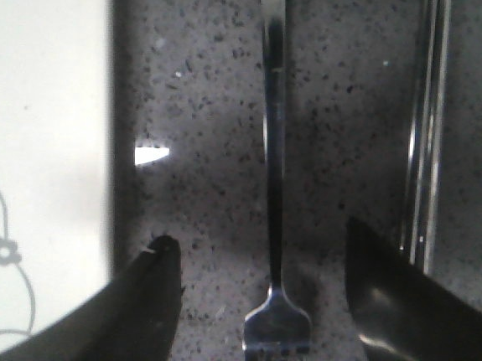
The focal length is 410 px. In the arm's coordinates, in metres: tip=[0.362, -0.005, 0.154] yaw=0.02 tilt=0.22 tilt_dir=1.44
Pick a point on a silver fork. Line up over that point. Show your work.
Silver fork: pixel (275, 169)
Going straight down, the gripper lands at: (264, 226)
Error right in the picture ≈ 0.003 m
Error up in the picture ≈ 0.021 m
Picture right, in the arm's axes = (cos(yaw), sin(yaw)) = (cos(0.02), sin(0.02)) = (1.000, 0.020)
Picture up, in the arm's axes = (-sin(yaw), cos(yaw)) = (-0.020, 1.000)
Move = error right × picture right + error up × picture up = 0.003 × (1.000, 0.020) + 0.021 × (-0.020, 1.000) = (0.003, 0.021) m
Goal = tip + move = (0.362, -0.005) + (0.003, 0.021) = (0.365, 0.016) m
Distance to move = √(0.003² + 0.021²) = 0.021 m
Lined up before the move (within 0.02 m)? 0.021 ≥ 0.02, so no
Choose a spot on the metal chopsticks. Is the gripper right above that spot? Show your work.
Metal chopsticks: pixel (428, 110)
Going straight down, the gripper lands at: (264, 226)
Error right in the picture ≈ 0.058 m
Error up in the picture ≈ 0.041 m
Picture right, in the arm's axes = (cos(yaw), sin(yaw)) = (cos(0.02), sin(0.02)) = (1.000, 0.020)
Picture up, in the arm's axes = (-sin(yaw), cos(yaw)) = (-0.020, 1.000)
Move = error right × picture right + error up × picture up = 0.058 × (1.000, 0.020) + 0.041 × (-0.020, 1.000) = (0.057, 0.042) m
Goal = tip + move = (0.362, -0.005) + (0.057, 0.042) = (0.419, 0.037) m
Distance to move = √(0.057² + 0.042²) = 0.071 m
Lined up (within 0.02 m)? 0.071 ≥ 0.02, so no
